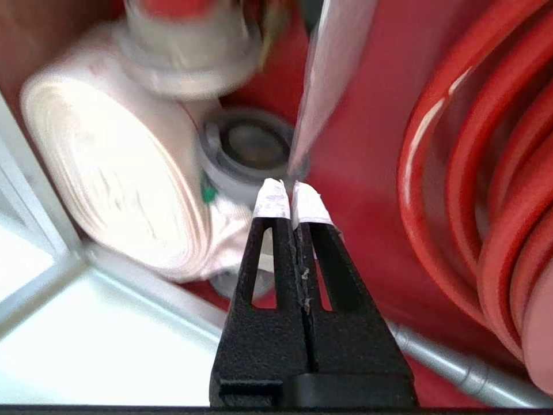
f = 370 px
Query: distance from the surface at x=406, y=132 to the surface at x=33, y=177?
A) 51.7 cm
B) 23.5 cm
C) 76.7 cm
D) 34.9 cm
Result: D
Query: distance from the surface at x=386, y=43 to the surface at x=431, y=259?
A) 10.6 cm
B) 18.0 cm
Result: B
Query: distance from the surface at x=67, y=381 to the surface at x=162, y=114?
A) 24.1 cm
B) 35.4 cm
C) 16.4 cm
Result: B
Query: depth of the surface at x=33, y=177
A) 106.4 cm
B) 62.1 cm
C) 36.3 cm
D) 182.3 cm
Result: C
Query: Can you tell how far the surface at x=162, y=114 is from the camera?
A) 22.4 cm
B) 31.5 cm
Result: B
